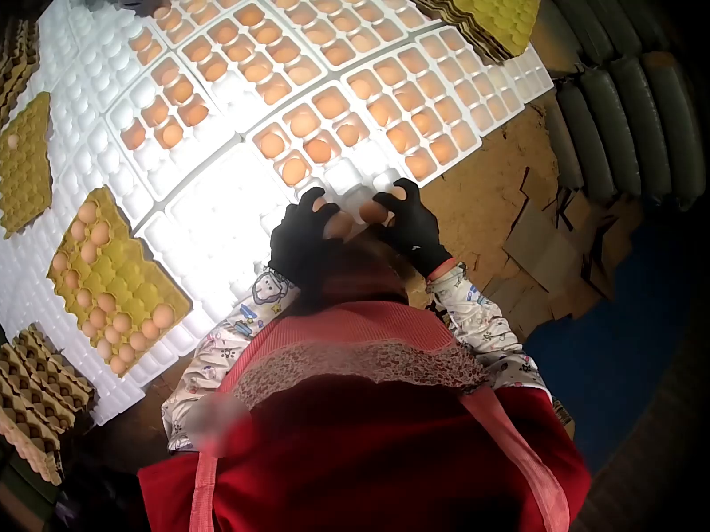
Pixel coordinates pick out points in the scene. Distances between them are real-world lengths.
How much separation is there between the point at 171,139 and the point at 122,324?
359 millimetres

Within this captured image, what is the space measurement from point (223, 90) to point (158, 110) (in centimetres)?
14.0

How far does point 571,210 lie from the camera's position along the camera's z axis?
53.56 inches

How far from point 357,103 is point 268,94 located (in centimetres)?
15.4

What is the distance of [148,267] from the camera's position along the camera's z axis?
37.3 centimetres

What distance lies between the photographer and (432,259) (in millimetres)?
377

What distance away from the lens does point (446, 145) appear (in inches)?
19.21

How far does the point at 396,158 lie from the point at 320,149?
137 mm

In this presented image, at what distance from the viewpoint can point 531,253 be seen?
4.913ft

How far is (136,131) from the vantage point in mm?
331

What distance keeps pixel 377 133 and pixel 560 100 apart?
5.545ft

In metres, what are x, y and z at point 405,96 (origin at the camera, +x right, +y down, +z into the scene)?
(0.103, -0.323, 0.444)

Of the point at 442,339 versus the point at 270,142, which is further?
the point at 270,142

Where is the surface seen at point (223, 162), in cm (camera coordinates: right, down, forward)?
(-21.1, -16.7, 38.3)

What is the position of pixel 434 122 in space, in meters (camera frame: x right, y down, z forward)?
(0.160, -0.277, 0.465)

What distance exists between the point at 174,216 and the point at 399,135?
16.87 inches

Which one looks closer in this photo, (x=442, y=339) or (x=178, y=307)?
(x=442, y=339)

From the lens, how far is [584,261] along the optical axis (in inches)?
58.49

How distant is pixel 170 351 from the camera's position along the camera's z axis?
452mm

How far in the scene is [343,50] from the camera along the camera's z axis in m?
0.39

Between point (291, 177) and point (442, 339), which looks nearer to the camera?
point (442, 339)
